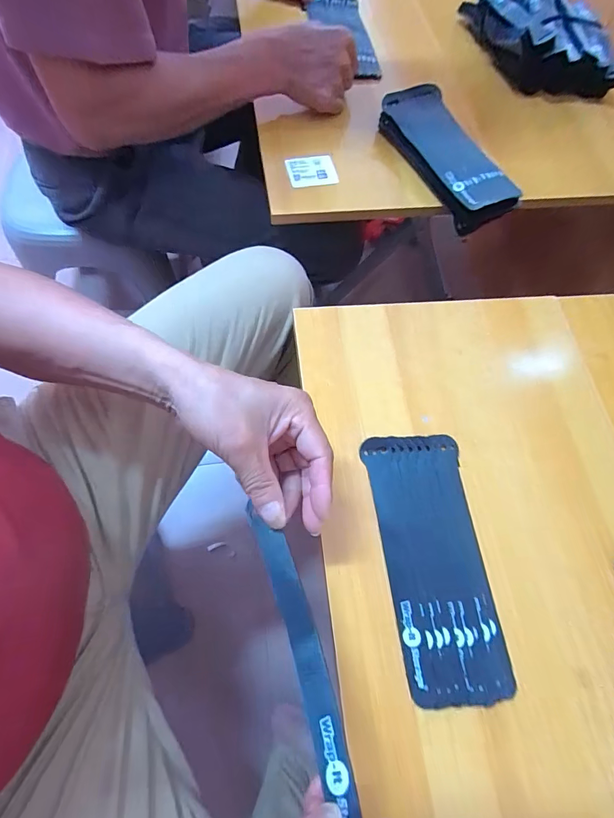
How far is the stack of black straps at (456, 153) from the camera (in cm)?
48.9
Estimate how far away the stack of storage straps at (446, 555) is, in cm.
31.7
